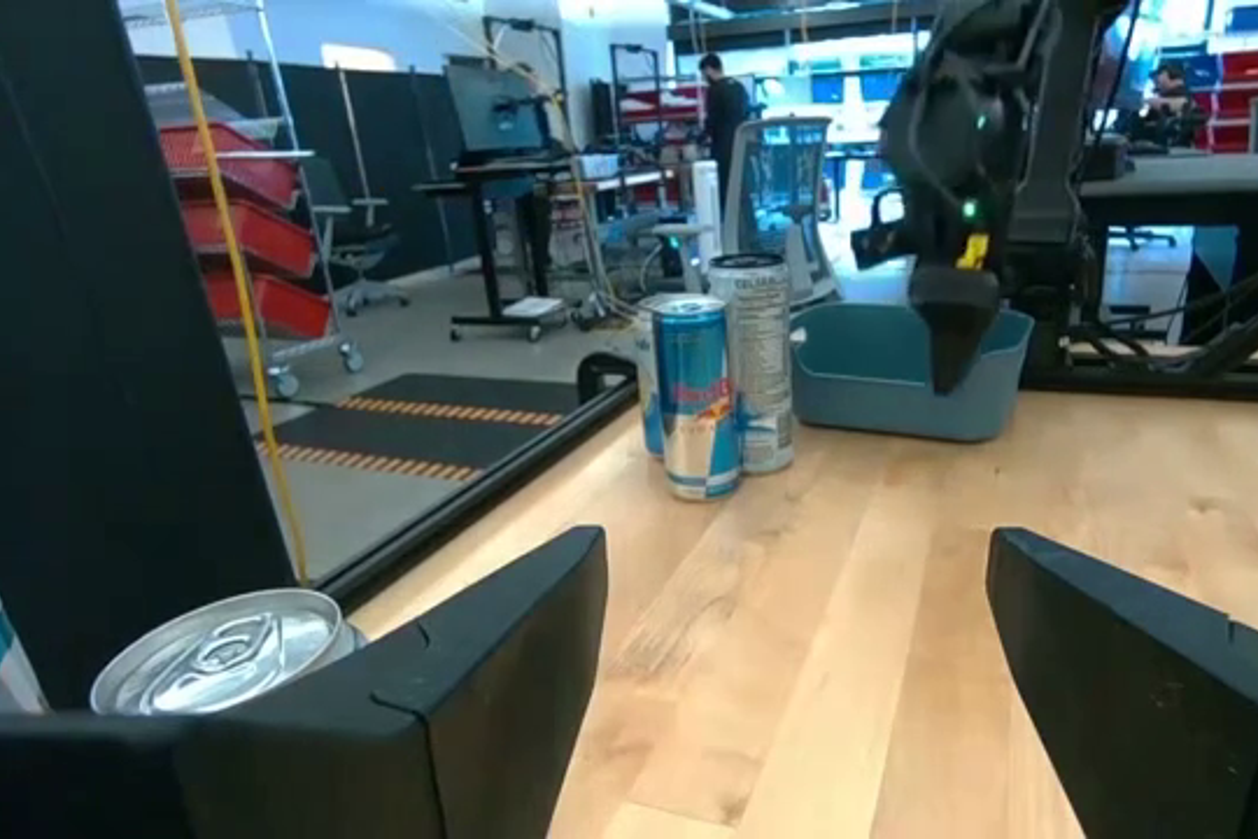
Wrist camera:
<question>Determine the physical width of the blue can @ 688,318. Measure in centimetres.</question>
<answer>I'd estimate 5.5 centimetres.</answer>
<question>How far is it from the blue can @ 688,318 over to the blue-marked silver soda can @ 746,278? Measure in centimetres.</question>
<answer>Around 5.8 centimetres.</answer>
<question>The blue can @ 688,318 — how long is it? Measure in centimetres.</question>
<answer>Around 15.2 centimetres, longest side.</answer>
